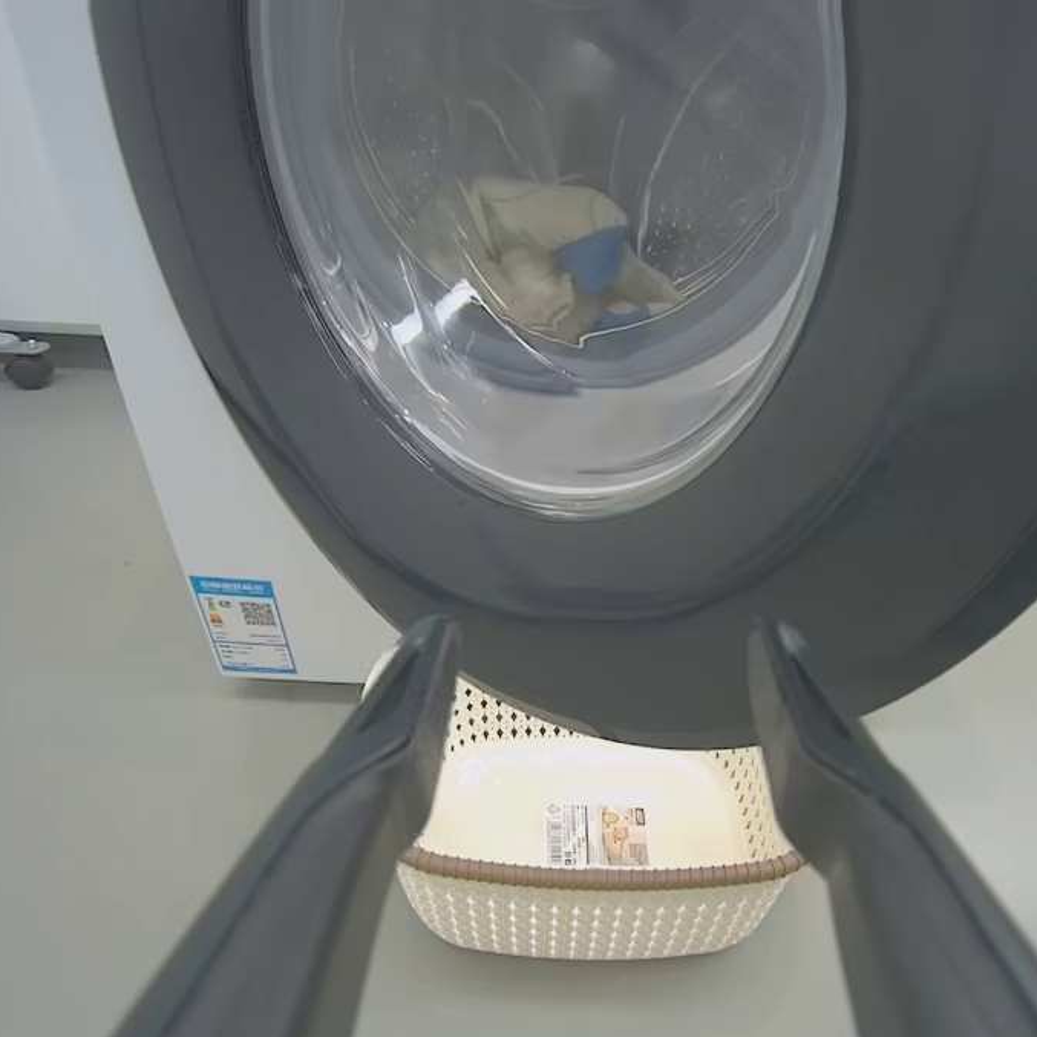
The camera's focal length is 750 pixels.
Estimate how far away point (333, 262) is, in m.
0.416
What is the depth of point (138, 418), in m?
0.492
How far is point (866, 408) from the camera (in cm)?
21.7
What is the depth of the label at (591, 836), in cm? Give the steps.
Real span ~ 7.6 cm
Edges: (546, 836), (645, 836)
Span in the image = 645 - 546 = 99 px
Depth = focal length * real span / span in the image = 750 * 7.6 / 99 = 57.6 cm
